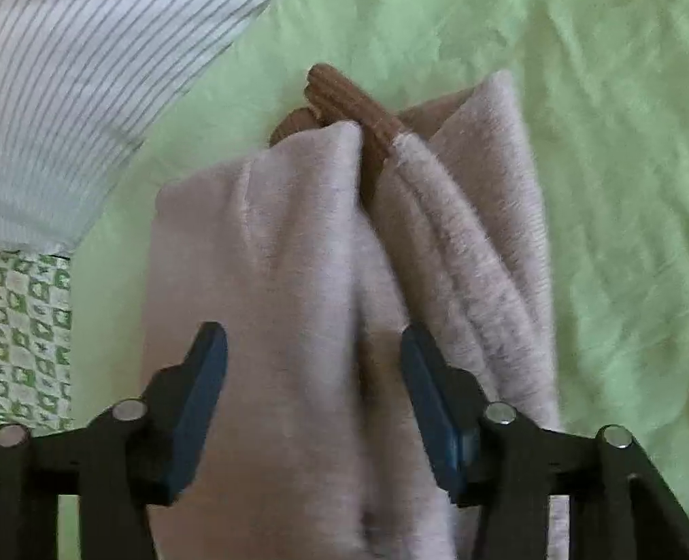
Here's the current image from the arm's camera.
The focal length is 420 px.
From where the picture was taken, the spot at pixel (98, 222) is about 47.8 centimeters away.
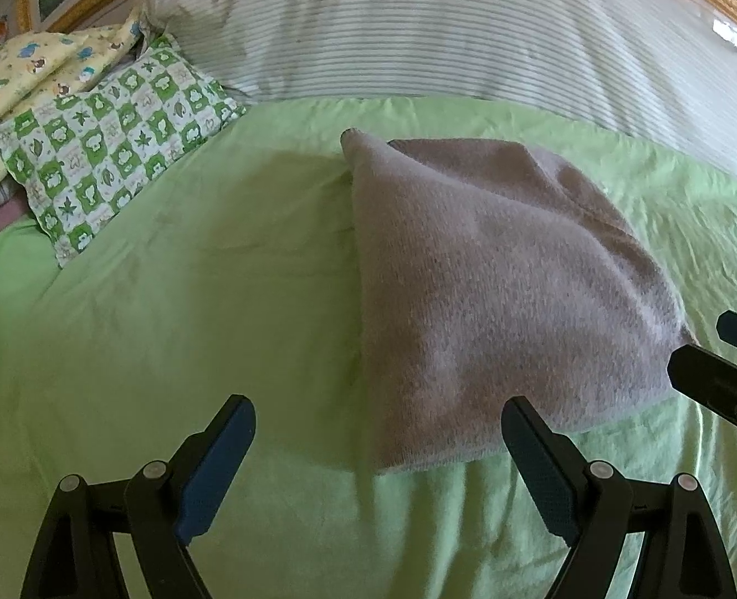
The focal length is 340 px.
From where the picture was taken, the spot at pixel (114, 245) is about 30.4 centimeters away.
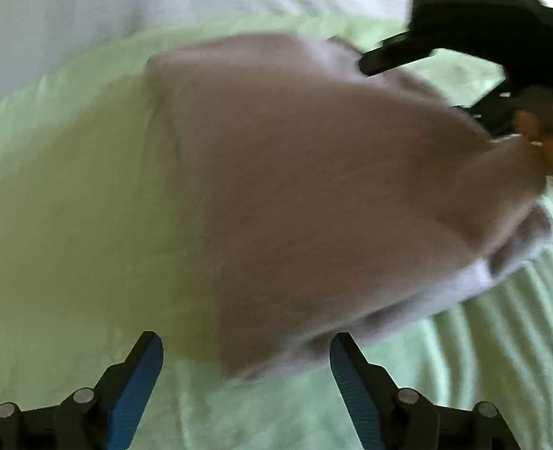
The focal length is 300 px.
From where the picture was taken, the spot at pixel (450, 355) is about 13.4 centimeters away.
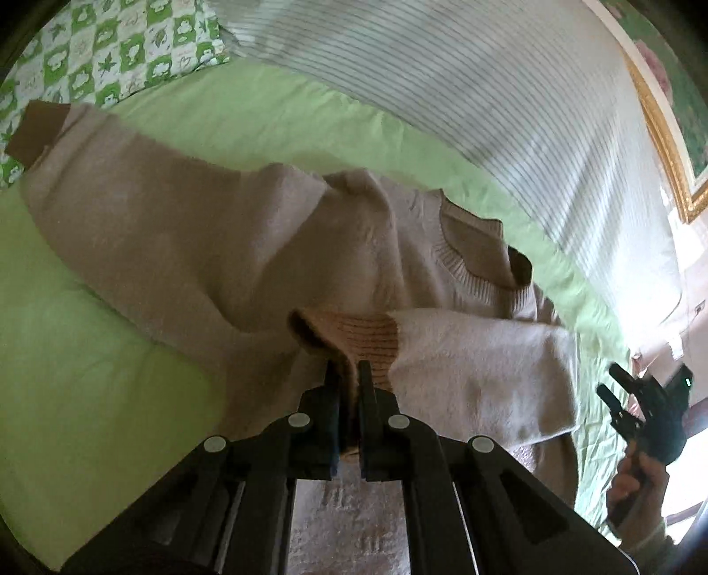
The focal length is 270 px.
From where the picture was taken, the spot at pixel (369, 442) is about 7.1 centimeters away.
